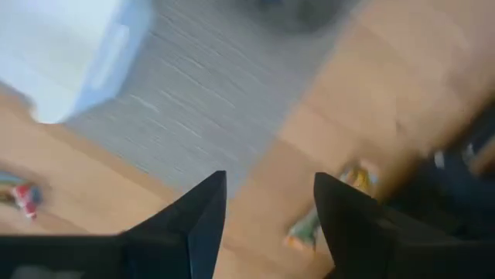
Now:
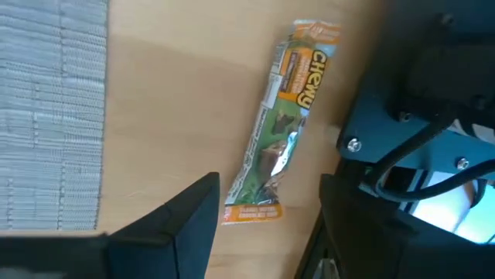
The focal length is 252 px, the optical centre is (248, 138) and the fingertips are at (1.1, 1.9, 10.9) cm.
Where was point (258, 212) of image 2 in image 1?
[303, 245]
